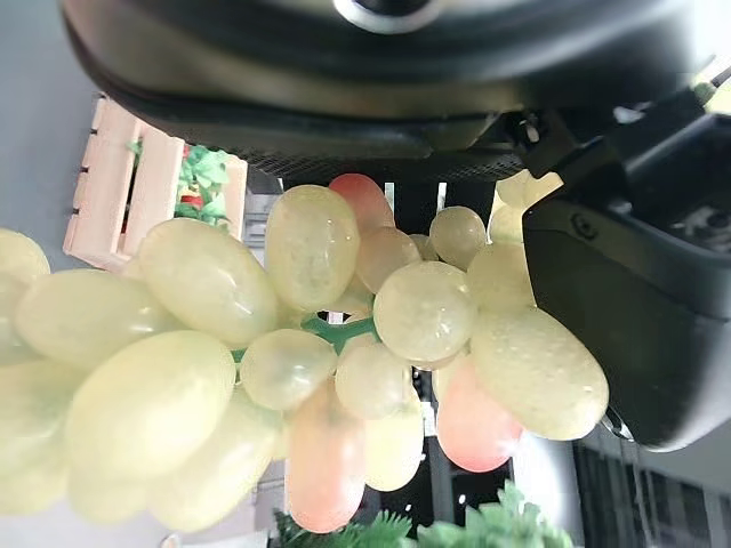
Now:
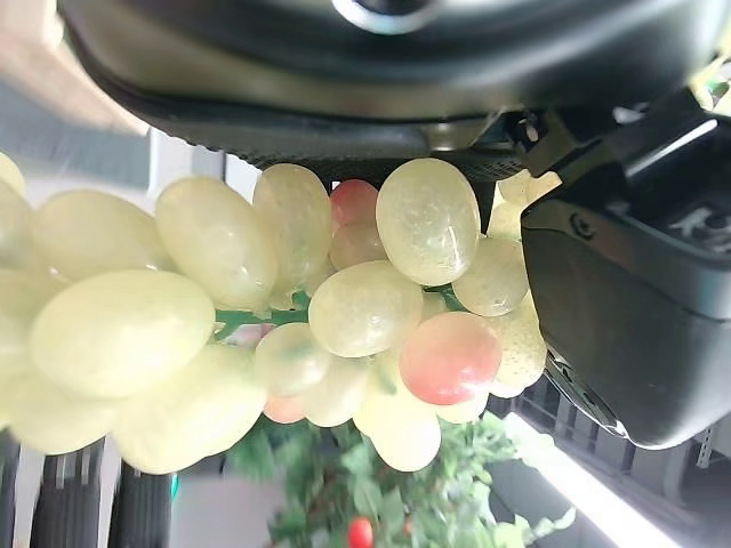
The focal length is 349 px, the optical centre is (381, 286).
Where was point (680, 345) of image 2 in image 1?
on the gripper
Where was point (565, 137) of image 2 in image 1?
on the gripper
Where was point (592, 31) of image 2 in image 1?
on the gripper
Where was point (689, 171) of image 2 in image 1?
on the gripper
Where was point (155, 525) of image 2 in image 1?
out of view
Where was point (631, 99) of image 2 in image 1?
on the gripper
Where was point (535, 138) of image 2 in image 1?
on the gripper
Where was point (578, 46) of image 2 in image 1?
on the gripper
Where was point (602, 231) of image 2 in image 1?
on the gripper
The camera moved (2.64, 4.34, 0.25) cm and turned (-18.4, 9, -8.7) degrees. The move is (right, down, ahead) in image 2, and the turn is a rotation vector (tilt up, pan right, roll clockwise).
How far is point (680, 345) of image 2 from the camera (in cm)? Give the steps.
Match in image 1: it moves with the camera, so can't triangulate
Depth by eye ≈ 5.5 cm
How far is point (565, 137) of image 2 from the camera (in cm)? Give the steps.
Match in image 1: it moves with the camera, so can't triangulate
Depth by eye ≈ 5.4 cm
